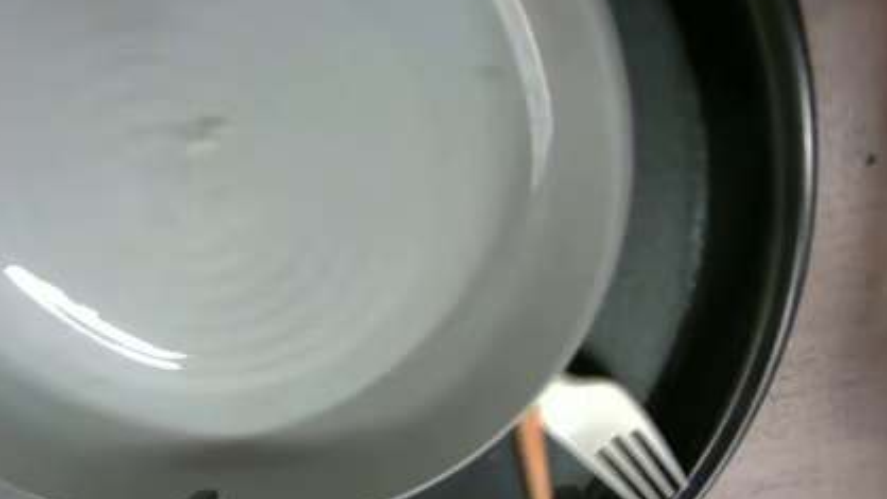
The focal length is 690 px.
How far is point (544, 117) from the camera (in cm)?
15.8
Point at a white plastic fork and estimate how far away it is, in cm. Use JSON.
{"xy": [595, 419], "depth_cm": 20.5}
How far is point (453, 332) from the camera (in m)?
0.188
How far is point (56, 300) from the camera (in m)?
0.174
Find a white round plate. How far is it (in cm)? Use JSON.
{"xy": [170, 160], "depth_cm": 15.6}
